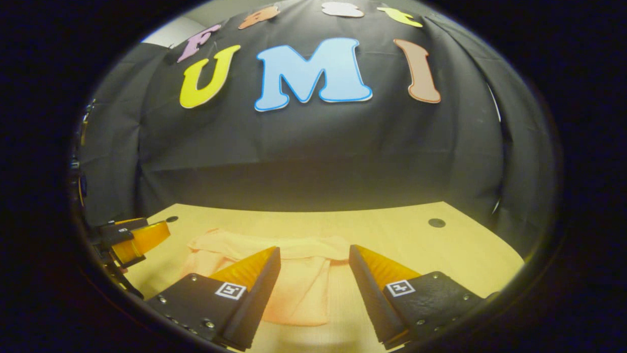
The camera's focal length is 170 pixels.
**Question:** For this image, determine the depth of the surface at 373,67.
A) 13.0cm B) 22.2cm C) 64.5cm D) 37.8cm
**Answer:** D

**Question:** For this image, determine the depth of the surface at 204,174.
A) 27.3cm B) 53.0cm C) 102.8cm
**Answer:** B

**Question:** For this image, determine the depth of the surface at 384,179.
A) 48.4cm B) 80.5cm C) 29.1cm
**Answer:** A

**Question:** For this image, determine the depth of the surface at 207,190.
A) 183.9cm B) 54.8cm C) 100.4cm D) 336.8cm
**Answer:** B

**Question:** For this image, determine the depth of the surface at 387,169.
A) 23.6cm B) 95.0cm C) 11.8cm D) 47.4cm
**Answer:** D

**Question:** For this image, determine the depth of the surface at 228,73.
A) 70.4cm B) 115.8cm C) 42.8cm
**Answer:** C

